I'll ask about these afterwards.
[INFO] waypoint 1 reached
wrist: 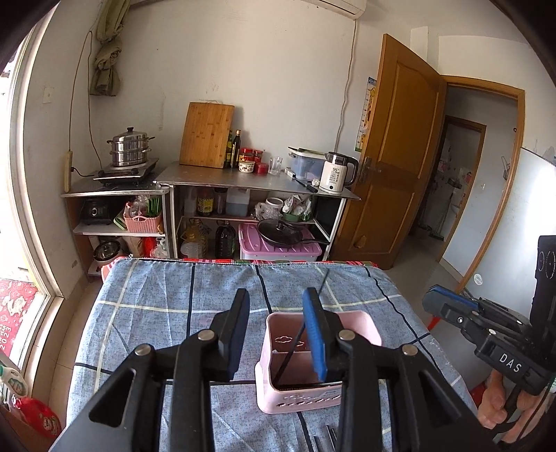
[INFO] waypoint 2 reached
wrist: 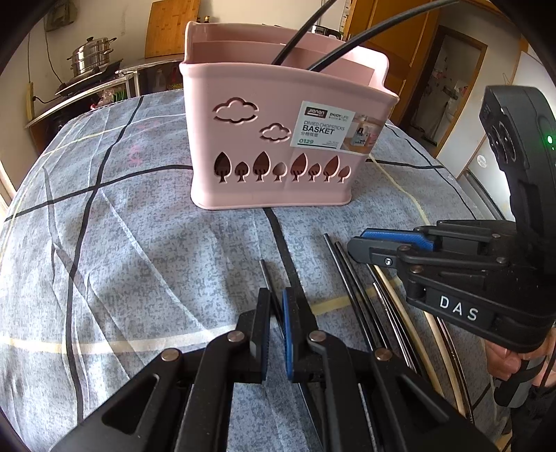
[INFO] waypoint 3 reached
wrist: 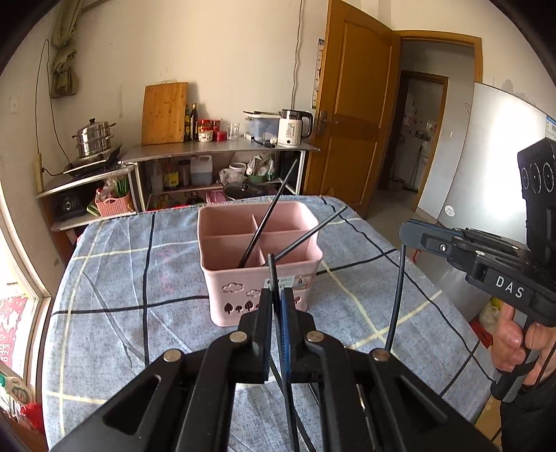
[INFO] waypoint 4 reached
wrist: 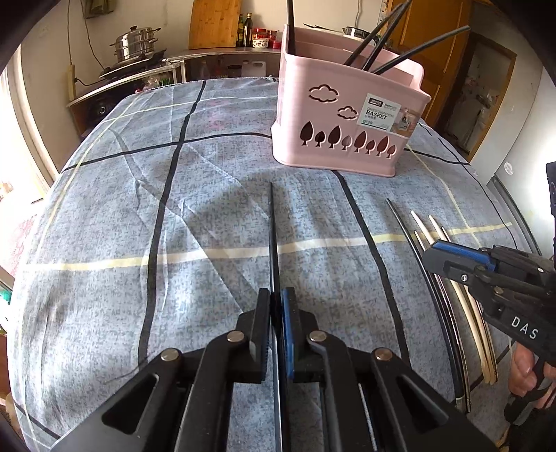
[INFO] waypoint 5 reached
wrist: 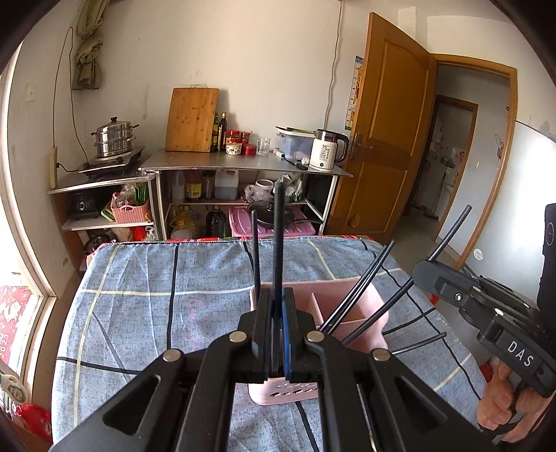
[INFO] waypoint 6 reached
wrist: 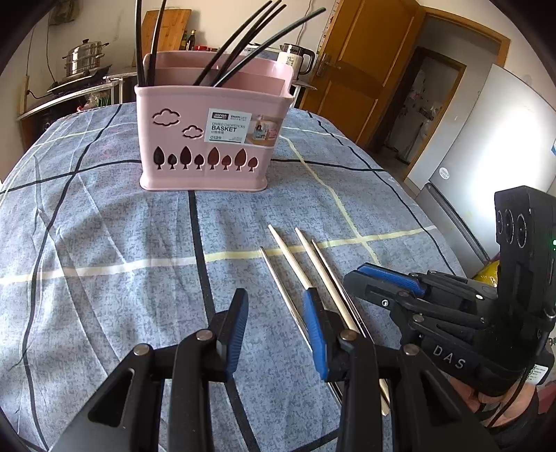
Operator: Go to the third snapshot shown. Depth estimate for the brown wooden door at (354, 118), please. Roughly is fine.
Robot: approximately 1.4 metres
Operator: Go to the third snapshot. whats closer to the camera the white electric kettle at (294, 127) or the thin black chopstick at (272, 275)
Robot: the thin black chopstick
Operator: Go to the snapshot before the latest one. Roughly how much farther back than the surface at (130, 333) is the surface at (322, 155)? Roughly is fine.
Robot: approximately 0.9 metres
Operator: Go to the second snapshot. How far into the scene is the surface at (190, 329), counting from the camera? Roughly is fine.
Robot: approximately 0.1 metres
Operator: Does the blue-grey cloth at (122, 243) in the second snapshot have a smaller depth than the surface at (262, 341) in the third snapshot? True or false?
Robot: false
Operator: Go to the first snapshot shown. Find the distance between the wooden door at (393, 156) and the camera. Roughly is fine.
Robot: approximately 1.3 metres
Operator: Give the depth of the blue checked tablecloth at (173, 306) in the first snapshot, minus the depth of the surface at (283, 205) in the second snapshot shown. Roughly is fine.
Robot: 0.2 metres
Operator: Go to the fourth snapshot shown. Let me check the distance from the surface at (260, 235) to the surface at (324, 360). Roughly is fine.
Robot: approximately 0.1 metres
